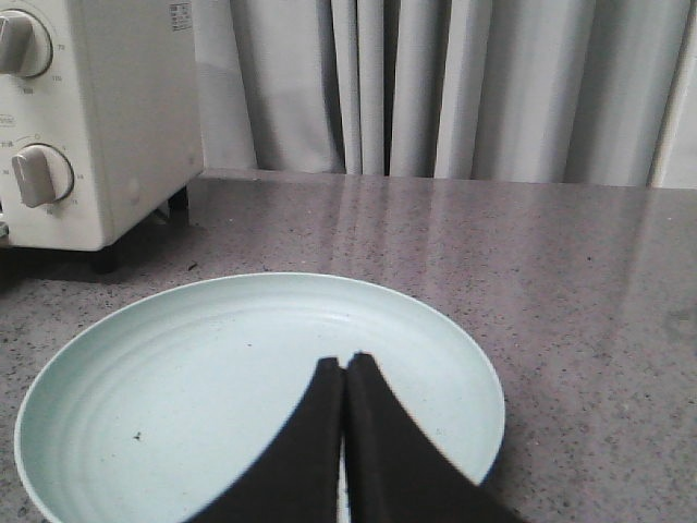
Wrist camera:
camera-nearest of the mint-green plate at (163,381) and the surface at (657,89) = The mint-green plate at (163,381).
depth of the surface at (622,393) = 272 millimetres.
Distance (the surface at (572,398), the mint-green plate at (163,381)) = 201 millimetres.
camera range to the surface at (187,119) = 471 millimetres.
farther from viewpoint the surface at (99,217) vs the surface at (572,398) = The surface at (99,217).
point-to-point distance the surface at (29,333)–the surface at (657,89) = 663 millimetres.
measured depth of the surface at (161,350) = 280 millimetres.
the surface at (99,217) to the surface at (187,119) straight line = 160 millimetres.
